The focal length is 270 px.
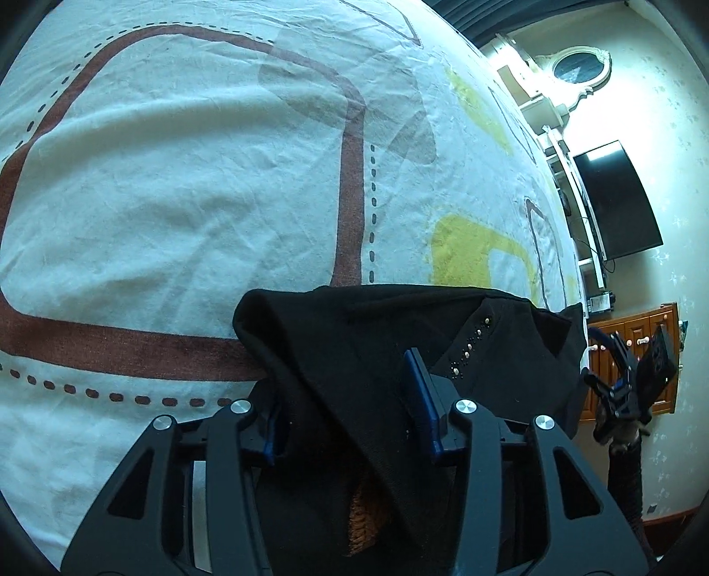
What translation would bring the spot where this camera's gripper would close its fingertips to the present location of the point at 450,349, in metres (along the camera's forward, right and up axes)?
(0.024, 0.058, -0.003)

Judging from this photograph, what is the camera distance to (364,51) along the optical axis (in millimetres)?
209

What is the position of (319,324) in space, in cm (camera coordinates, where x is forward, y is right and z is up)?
(11.1, -1.4, -1.6)

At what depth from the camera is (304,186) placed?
13.2 centimetres

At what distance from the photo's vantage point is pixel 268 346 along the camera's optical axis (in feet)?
0.318

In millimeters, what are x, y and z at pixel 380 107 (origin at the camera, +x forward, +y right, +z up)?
(191, 22, 148)

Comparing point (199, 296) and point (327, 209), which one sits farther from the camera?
point (327, 209)

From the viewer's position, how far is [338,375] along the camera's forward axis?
106 mm

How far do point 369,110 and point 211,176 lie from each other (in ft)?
0.459

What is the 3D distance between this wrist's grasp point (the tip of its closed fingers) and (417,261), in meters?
0.076

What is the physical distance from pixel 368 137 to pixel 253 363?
0.529ft

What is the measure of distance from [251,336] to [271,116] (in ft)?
0.395

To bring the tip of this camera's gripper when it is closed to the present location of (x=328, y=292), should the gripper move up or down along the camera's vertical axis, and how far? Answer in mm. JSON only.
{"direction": "up", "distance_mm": 32}

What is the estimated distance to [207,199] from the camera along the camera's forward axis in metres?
0.101

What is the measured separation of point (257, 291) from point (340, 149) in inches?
4.15

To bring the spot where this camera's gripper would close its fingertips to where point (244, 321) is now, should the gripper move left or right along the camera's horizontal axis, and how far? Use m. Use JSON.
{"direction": "left", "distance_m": 0.041}

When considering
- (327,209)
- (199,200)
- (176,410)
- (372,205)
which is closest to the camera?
(176,410)

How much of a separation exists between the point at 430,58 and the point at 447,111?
172mm

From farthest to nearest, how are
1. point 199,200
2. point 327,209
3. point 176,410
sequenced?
point 327,209, point 199,200, point 176,410

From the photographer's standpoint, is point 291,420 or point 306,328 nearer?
point 291,420

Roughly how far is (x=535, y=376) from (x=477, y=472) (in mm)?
226

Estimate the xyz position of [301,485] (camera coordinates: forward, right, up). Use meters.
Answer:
(0.095, -0.023, -0.087)

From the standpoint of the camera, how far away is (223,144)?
109 mm

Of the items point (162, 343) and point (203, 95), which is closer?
point (162, 343)

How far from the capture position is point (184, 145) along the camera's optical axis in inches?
3.82

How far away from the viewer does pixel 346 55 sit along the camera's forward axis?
0.618 ft

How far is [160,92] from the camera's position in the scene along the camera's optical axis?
8.9 cm
